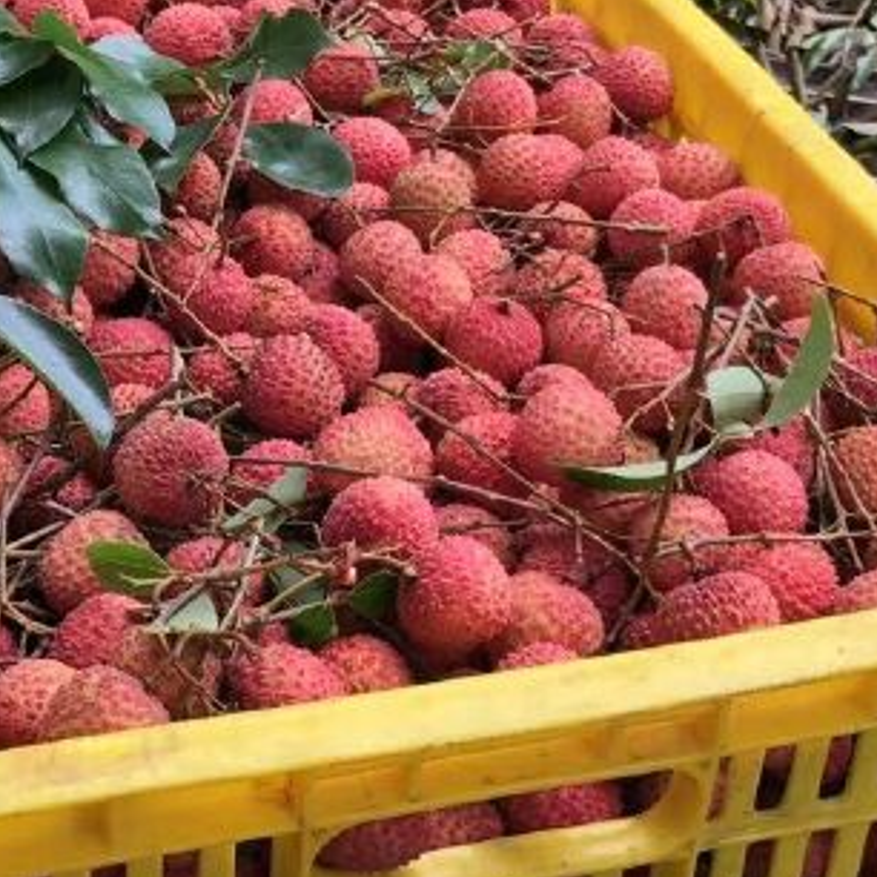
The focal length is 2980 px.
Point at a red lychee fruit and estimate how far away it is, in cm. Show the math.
Pixel: (411, 838)
Edge pixels: (316, 858), (500, 815)
Span in pixels = √((500 - 316)² + (858 - 815)²) = 189 px
Actual span ≈ 4.4 cm
Depth = focal length · actual span / span in pixels = 2980 · 4.4 / 189 = 69.4 cm
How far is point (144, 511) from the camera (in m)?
0.81
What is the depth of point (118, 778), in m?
0.65
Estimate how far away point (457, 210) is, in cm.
93.8
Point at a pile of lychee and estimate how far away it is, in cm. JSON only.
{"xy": [302, 382], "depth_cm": 84.1}
